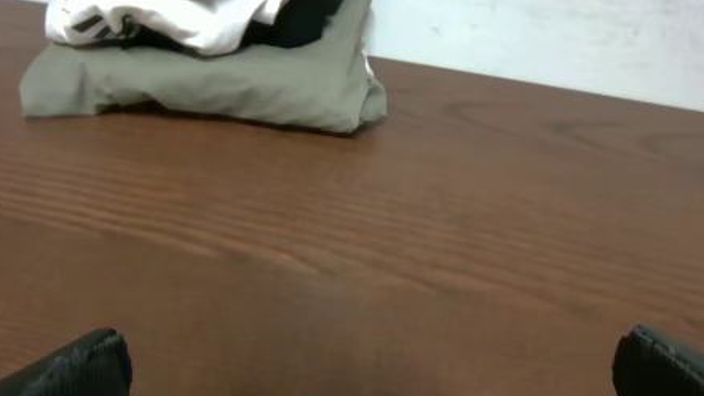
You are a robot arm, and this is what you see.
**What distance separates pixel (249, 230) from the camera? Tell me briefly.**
Pixel (249, 230) appears at a camera distance of 35.9 cm.

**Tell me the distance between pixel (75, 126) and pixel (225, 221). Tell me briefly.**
The distance separating pixel (75, 126) and pixel (225, 221) is roughly 17.4 cm.

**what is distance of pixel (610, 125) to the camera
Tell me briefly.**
Pixel (610, 125) sits 53.8 cm from the camera.

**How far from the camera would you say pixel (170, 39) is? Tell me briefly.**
In camera coordinates, pixel (170, 39) has a depth of 40.8 cm.

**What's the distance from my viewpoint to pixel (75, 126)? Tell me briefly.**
In camera coordinates, pixel (75, 126) has a depth of 43.4 cm.

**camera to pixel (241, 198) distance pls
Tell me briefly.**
Seen from the camera, pixel (241, 198) lies at a depth of 38.4 cm.

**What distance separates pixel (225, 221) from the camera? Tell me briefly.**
Pixel (225, 221) sits 36.4 cm from the camera.

